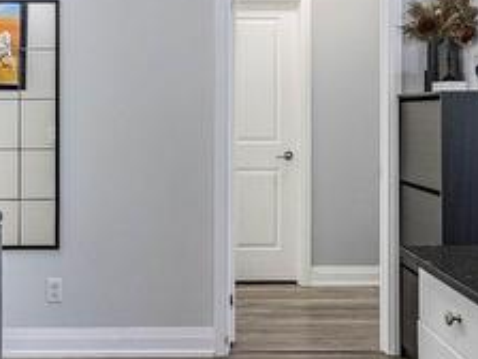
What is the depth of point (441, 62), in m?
3.348
